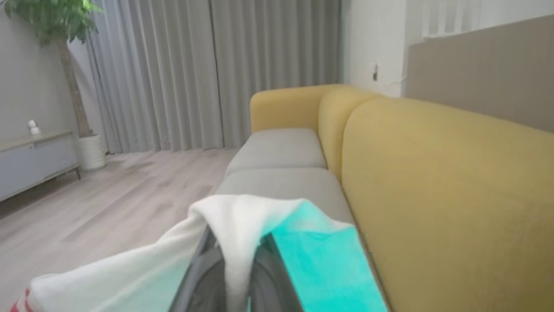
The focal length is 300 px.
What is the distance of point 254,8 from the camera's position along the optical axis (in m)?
3.454

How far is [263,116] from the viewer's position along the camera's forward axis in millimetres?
2823

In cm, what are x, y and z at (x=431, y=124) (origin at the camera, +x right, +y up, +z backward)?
(35.5, 7.2, -75.0)

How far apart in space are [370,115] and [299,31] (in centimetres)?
267.7

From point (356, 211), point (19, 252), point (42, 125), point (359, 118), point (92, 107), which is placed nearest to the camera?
point (356, 211)

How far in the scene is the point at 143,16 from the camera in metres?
3.453

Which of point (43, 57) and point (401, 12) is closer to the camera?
point (401, 12)

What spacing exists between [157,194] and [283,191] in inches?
57.65

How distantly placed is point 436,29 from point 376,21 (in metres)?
0.639

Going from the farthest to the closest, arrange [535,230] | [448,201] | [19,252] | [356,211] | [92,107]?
1. [92,107]
2. [19,252]
3. [356,211]
4. [448,201]
5. [535,230]

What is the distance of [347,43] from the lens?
10.252ft

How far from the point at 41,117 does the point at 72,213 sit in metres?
1.433

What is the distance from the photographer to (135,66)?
141.57 inches

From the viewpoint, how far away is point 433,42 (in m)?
1.299

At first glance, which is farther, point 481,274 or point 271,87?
point 271,87

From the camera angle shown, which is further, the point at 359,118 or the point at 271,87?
the point at 271,87

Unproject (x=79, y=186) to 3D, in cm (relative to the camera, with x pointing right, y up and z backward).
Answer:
(-189.5, -27.9, -260.4)

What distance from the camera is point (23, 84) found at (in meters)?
2.547

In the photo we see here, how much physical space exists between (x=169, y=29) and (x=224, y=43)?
67.4 cm

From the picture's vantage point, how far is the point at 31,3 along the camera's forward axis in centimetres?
250.5

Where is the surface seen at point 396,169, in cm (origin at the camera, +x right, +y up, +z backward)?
(27.7, -3.4, -73.9)

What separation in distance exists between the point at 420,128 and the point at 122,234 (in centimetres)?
164.8

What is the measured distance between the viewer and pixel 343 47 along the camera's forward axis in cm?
334.4
